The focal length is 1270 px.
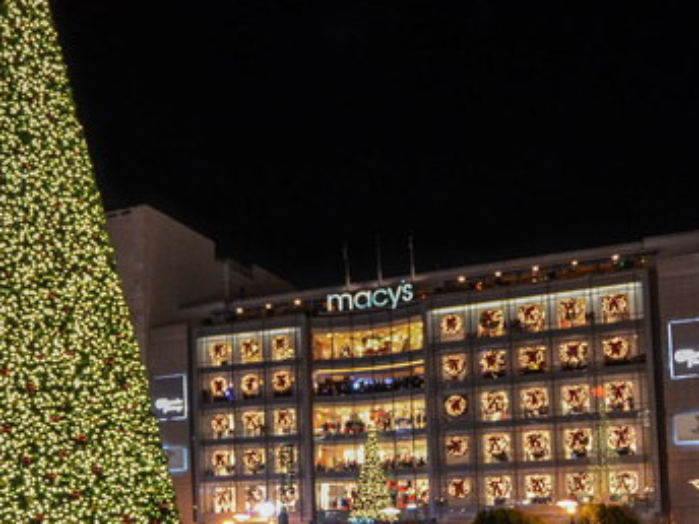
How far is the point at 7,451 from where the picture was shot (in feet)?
68.1

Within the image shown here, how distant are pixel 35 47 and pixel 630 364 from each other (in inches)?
2368

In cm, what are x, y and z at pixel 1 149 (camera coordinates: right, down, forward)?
(-603, -195, 2169)

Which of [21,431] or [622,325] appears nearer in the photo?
[21,431]

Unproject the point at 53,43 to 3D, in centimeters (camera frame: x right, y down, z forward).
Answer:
(-538, -398, 2283)

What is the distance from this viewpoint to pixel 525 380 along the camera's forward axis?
80.4 m

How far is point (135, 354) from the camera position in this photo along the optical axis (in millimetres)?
23066

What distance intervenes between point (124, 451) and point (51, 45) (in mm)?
7430

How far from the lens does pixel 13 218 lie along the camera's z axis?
70.7ft

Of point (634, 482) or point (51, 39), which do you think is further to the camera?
point (634, 482)

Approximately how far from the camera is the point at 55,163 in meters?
22.1

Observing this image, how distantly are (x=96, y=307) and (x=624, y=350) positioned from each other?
197ft

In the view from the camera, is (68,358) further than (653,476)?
No

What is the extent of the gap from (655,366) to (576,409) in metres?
5.56

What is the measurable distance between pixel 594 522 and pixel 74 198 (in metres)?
50.3

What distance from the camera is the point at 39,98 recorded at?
72.8 ft

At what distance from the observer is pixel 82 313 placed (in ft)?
71.8

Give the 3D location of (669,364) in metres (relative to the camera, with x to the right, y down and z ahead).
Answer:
(19.23, 6.17, 77.10)

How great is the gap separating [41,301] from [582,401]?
200 ft

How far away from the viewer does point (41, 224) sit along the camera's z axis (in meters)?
21.8

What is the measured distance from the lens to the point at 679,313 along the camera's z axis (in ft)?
253
